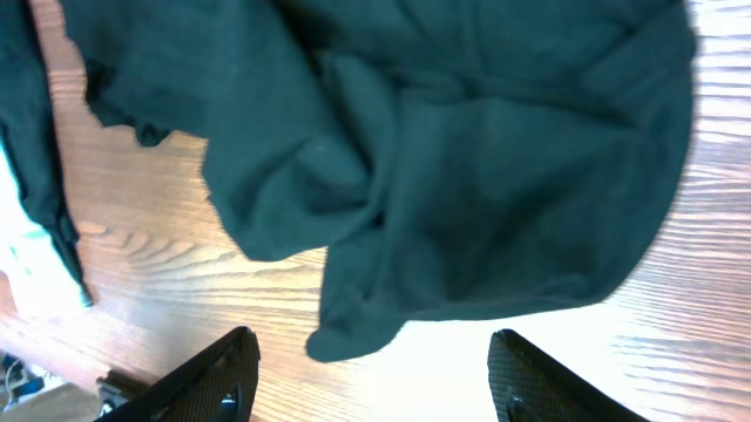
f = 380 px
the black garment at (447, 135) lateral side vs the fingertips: Right
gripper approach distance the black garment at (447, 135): 4.1 inches
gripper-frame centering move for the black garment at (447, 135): Right by 1.4 inches, up by 1.1 inches
